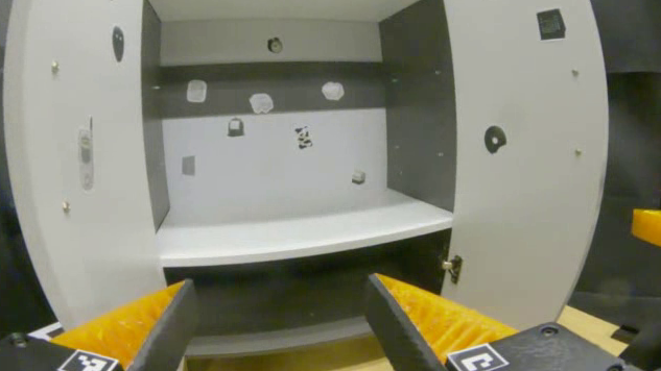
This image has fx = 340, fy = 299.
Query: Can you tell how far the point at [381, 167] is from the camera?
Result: ~0.760 m.
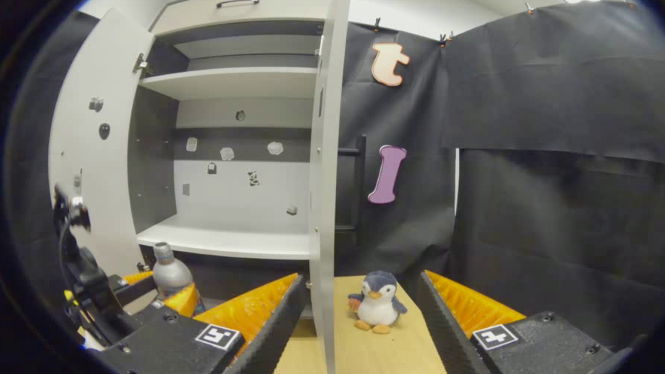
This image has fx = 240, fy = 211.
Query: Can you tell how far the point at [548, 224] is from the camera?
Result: ~0.559 m.
